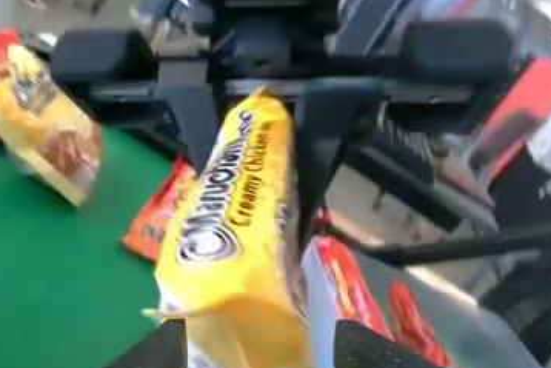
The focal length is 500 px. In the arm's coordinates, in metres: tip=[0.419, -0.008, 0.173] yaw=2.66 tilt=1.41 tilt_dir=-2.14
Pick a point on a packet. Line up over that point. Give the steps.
Packet: at (242, 265)
Where the gripper would land: (250, 357)
Gap right in the image ≈ -0.009 m
Gap up in the image ≈ 0.013 m
Image right, in the arm's axes = (cos(yaw), sin(yaw)) = (cos(2.66), sin(2.66)) = (-0.886, 0.463)
Image up, in the arm's axes = (-sin(yaw), cos(yaw)) = (-0.463, -0.886)
Move = gap right · image right + gap up · image up = -0.009 · (-0.886, 0.463) + 0.013 · (-0.463, -0.886) = (0.002, -0.016) m
Target = tip + move = (0.419, -0.008) + (0.002, -0.016) = (0.421, -0.024) m
Distance to move = √(0.002² + (-0.016)²) = 0.016 m
Lined up already (within 0.02 m)? 0.016 < 0.02, so yes
